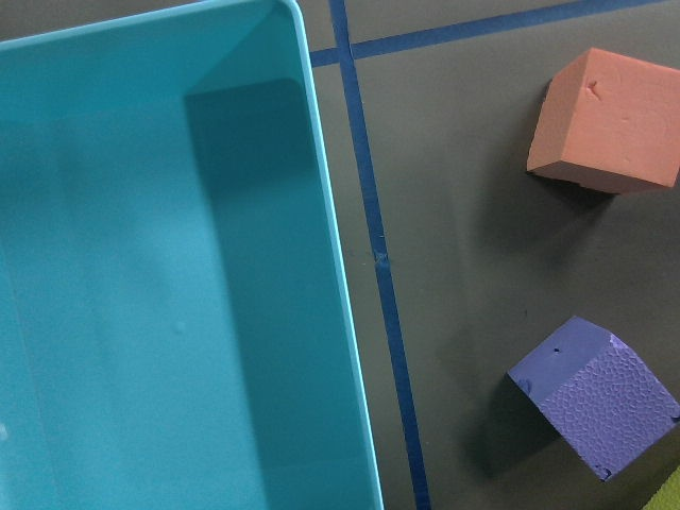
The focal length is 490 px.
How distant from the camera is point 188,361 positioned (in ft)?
1.11

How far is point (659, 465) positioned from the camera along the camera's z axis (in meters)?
0.34

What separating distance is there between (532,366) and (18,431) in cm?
35.4

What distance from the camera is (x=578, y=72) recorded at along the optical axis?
0.27m

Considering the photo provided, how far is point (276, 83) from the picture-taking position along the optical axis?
1.041 ft

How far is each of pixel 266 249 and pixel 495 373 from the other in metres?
0.17

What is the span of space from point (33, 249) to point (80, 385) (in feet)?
0.32

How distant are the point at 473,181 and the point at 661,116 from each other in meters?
0.11

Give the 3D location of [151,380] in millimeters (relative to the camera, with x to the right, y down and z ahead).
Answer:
(-130, 84, 339)

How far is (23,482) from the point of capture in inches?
13.71

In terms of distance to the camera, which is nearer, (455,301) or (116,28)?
(116,28)

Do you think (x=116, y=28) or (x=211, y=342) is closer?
(x=116, y=28)

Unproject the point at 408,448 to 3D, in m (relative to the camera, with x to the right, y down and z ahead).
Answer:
(0.047, 0.131, 0.339)

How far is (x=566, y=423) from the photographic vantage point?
27.6cm

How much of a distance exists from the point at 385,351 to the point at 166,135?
8.00 inches

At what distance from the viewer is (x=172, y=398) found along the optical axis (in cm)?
34.0

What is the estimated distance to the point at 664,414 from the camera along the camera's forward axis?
27.2 centimetres

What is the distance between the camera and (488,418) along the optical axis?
1.102 ft

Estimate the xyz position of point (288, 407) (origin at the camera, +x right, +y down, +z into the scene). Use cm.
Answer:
(-3.6, 10.2, 33.8)

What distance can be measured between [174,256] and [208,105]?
10.2 cm
